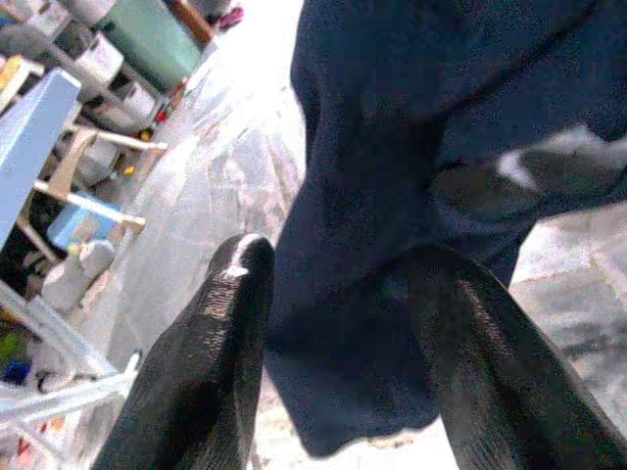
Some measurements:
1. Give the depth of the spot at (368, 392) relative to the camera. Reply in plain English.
Roughly 11.3 cm.
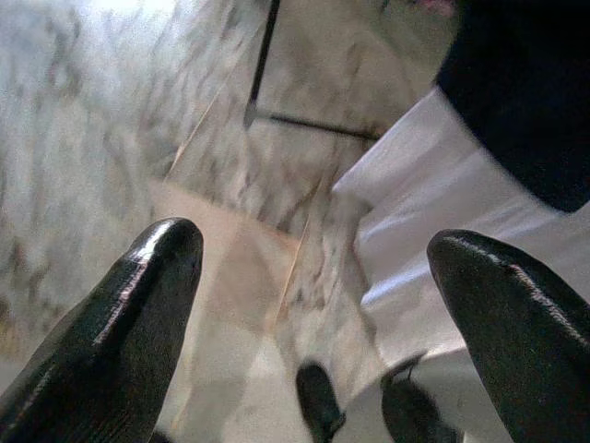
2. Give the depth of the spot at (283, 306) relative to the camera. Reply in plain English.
Roughly 74.3 cm.
